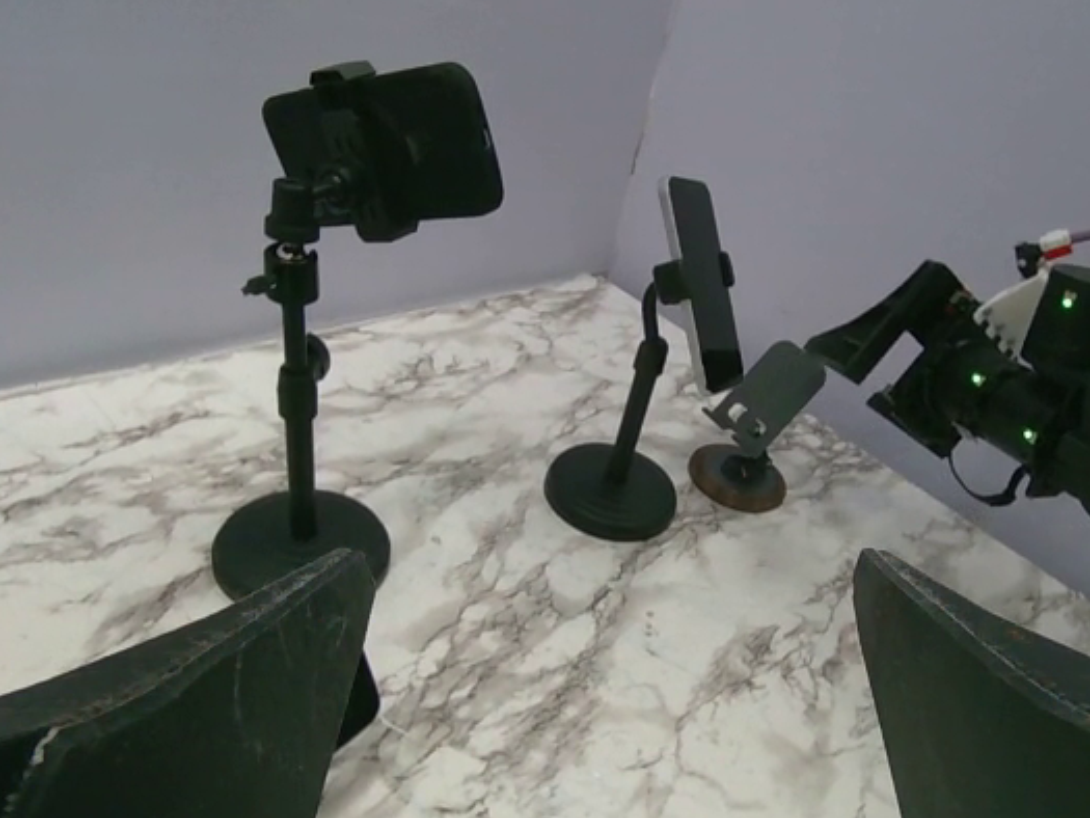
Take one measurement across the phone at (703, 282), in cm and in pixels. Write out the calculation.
True span ≈ 14.1 cm
Opposite edges: (682, 178), (726, 388)
Apparent span = √((726 - 682)² + (388 - 178)²) = 215 px
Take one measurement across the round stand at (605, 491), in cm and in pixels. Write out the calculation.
True span ≈ 11.0 cm
Opposite edges: (546, 474), (674, 512)
Apparent span = √((674 - 546)² + (512 - 474)²) = 134 px
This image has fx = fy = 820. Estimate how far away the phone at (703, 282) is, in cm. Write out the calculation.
Depth = focal length · true span / apparent span = 820 · 14.1 / 215 = 53.8 cm
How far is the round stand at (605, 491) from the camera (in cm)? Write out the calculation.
Depth = focal length · true span / apparent span = 820 · 11.0 / 134 = 67.3 cm
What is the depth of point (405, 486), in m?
0.64
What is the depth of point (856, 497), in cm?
79.1
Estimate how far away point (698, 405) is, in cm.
85.1
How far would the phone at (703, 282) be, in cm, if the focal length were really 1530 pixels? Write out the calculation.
Depth = focal length · true span / apparent span = 1530 · 14.1 / 215 = 100.3 cm
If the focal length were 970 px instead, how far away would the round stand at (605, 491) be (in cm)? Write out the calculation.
Depth = focal length · true span / apparent span = 970 · 11.0 / 134 = 79.6 cm
